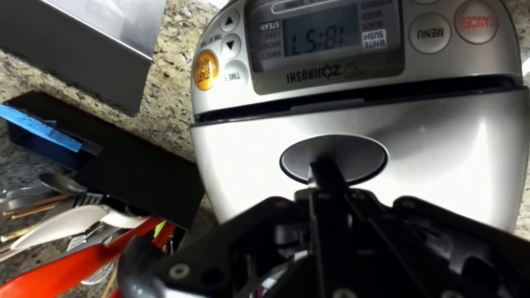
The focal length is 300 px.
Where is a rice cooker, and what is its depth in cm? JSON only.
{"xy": [370, 84], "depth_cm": 16.0}
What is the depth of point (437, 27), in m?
0.154
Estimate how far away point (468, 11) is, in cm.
15.3
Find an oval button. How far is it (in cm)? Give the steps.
Location: (207, 63)
Edges: (205, 50), (205, 90)
Size in the image = 90 - 50 = 40 px
Physical size ≈ 2.5 cm
Depth = focal length · physical size / size in the image = 300 · 2.5 / 40 = 18.8 cm
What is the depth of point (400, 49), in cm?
15.8
